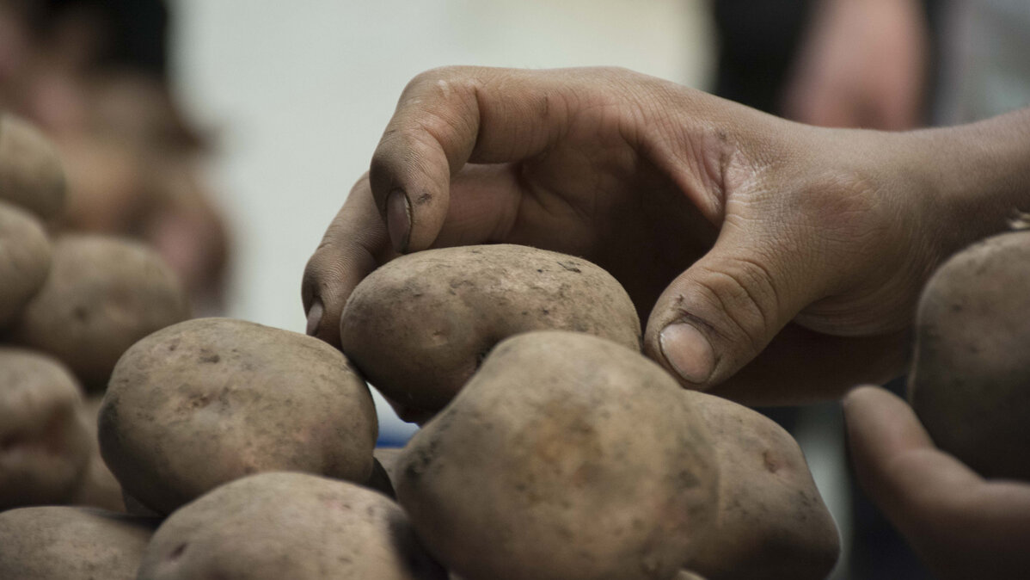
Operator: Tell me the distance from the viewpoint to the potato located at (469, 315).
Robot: 37.1 centimetres
